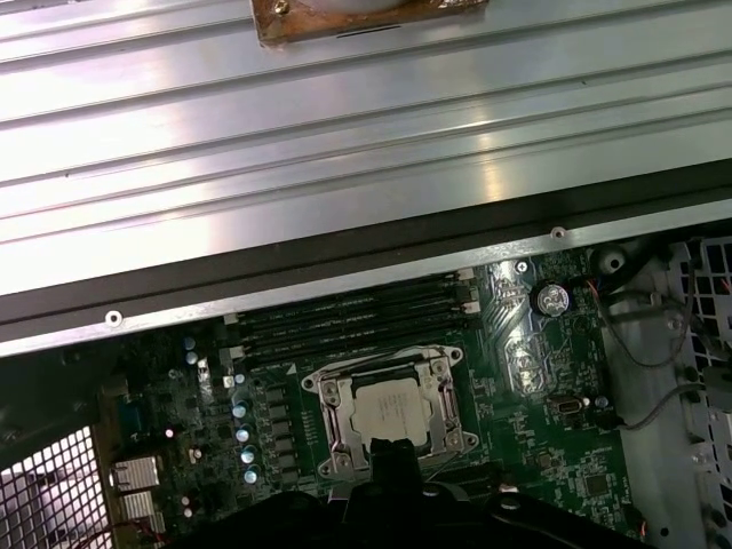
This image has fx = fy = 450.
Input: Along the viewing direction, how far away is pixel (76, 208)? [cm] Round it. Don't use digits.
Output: thirty centimetres
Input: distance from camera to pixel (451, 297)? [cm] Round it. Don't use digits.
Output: twenty-eight centimetres
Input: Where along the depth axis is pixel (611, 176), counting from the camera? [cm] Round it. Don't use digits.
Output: thirty-one centimetres
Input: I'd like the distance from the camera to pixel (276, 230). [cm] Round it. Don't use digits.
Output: thirty-one centimetres
